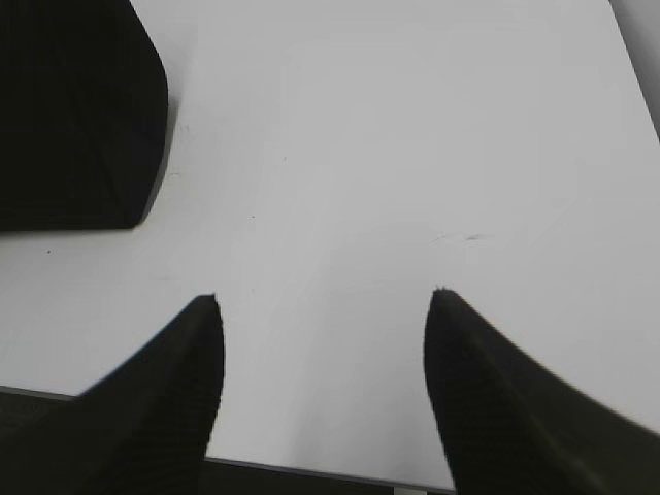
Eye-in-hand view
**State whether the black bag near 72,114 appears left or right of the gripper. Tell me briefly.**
Hmm, left.

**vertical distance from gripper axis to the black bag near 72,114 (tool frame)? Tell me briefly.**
Jog 0.2 in up.

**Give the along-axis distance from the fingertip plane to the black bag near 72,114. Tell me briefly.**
Around 9.0 in to go.

